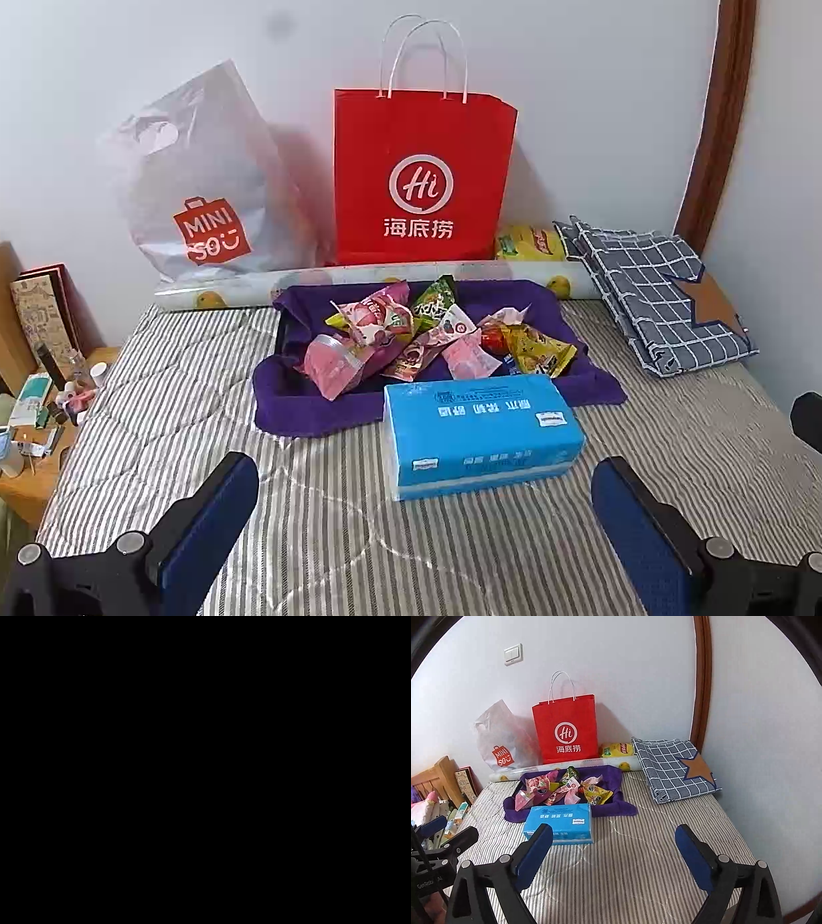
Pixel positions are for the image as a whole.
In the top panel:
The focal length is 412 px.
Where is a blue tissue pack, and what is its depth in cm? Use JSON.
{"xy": [481, 436], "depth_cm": 30.6}
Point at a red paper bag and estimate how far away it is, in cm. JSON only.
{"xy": [423, 175], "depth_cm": 50.6}
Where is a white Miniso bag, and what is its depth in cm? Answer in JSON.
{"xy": [197, 188], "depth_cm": 42.2}
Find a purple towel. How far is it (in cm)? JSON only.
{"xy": [297, 409], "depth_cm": 34.9}
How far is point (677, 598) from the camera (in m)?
0.057
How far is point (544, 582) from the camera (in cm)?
26.3
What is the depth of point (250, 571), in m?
0.250
